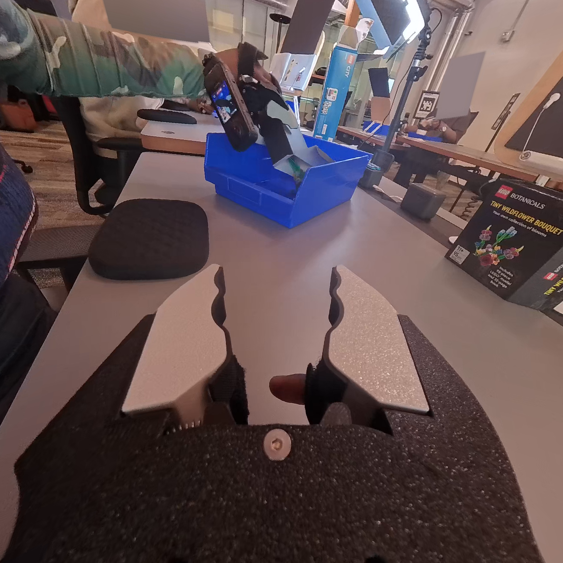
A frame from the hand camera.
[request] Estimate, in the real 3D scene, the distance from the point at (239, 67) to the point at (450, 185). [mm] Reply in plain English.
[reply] roughly 4831 millimetres
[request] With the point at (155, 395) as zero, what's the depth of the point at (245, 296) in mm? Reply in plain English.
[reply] 197 millimetres farther.
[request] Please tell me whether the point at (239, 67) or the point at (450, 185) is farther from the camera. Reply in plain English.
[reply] The point at (450, 185).
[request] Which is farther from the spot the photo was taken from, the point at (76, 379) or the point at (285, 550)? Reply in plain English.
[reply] The point at (76, 379) lies farther out.
